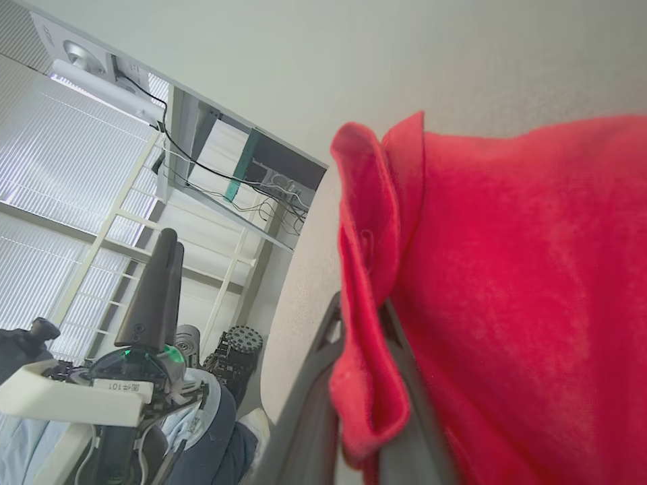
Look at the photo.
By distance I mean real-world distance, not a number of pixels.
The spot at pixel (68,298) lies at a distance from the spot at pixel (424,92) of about 1.6 m.
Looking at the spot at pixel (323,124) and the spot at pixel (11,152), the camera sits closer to the spot at pixel (323,124).
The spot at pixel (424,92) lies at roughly 0.4 m from the camera.
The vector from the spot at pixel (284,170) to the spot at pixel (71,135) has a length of 1.0 m.
